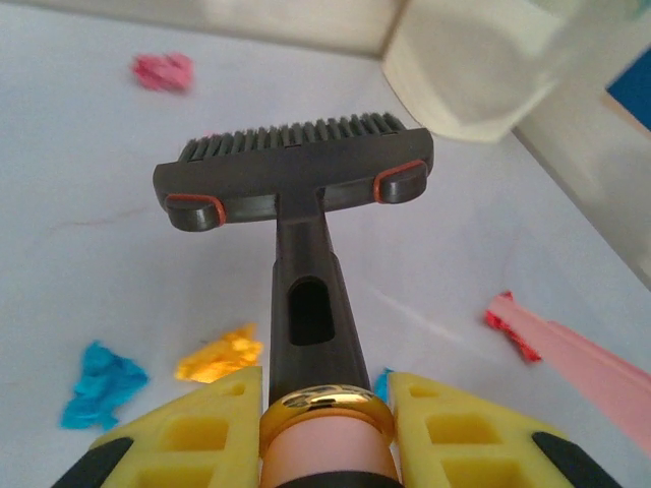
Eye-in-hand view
Operator: In this photo, which way must the blue scrap seen at 112,378 travel vertically to reach the red scrap seen at 168,71: up or down?
Robot: Up.
Operator: Does the red scrap seen at 168,71 have to move left or right to be centred horizontally in the picture?
Robot: Right.
Operator: Hey, quick question: would the red scrap seen at 168,71 be narrow enough for the gripper if the fingers open to 2.2 cm? Answer yes or no.
Robot: No.
Operator: Using the red scrap seen at 168,71 as the baseline, is the blue scrap seen at 112,378 farther from the camera or closer to it?
Robot: Closer.
